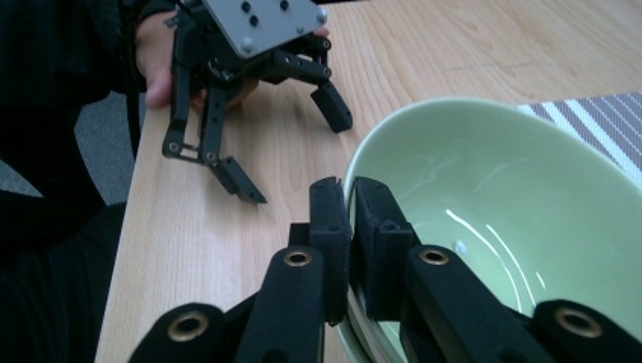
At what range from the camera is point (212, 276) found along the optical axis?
0.694 ft

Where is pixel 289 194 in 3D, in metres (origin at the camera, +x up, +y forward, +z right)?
(-0.009, 0.247, -0.022)

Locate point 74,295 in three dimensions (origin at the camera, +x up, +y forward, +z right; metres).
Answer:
(-0.095, 0.272, -0.204)

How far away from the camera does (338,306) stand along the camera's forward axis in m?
0.082

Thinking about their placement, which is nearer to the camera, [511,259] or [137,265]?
[511,259]

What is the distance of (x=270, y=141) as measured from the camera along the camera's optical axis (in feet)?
0.915

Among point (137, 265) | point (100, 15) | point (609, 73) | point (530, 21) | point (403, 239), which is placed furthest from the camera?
point (530, 21)

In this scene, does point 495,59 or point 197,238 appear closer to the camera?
point 197,238

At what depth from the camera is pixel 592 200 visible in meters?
0.131

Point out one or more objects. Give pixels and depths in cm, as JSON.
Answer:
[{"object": "top green bowl", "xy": [521, 204], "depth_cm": 16.5}]

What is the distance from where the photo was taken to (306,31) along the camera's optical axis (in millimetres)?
183

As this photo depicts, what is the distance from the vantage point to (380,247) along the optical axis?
78 millimetres

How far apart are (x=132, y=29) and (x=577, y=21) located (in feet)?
1.523

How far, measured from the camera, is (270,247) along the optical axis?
0.729ft

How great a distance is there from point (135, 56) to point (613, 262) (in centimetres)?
30.7

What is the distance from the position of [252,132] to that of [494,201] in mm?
196

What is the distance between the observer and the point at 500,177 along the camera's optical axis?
167 mm

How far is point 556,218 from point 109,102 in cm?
151.5
